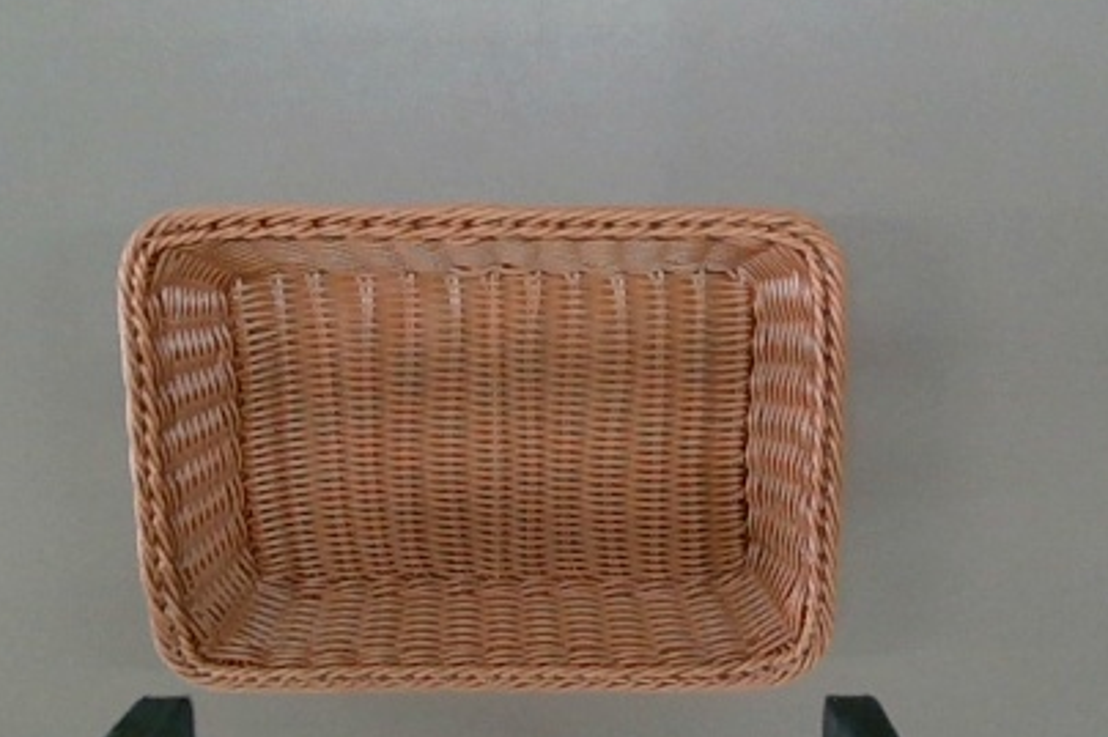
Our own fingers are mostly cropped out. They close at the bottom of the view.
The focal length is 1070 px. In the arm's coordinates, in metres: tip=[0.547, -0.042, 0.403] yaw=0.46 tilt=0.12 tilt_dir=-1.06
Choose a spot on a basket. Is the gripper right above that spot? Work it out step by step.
Basket: pixel (456, 445)
Spot straight below the gripper: (554, 281)
Error right in the image: about -0.054 m
Error up in the image: about -0.087 m
Image right, in the arm's axes = (cos(yaw), sin(yaw)) = (cos(0.46), sin(0.46)) = (0.896, 0.444)
Image up, in the arm's axes = (-sin(yaw), cos(yaw)) = (-0.444, 0.896)
Move = error right * image right + error up * image up = -0.054 * (0.896, 0.444) + (-0.087) * (-0.444, 0.896) = (-0.010, -0.102) m
Goal = tip + move = (0.547, -0.042) + (-0.010, -0.102) = (0.537, -0.144) m
Length of the move = sqrt((-0.010)^2 + (-0.102)^2) = 0.102 m
Lined up (within 0.02 m)? 0.102 >= 0.02, so no
